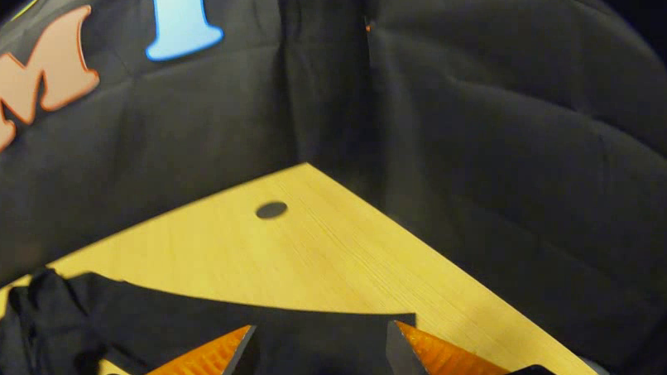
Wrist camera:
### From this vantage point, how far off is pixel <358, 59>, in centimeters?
69.8 centimeters

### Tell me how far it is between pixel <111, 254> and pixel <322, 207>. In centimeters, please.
47.3 centimeters

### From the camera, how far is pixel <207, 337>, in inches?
10.1 inches

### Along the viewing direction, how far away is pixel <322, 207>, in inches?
20.4 inches

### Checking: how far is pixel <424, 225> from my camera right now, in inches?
32.1 inches

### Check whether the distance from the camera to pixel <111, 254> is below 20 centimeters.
No

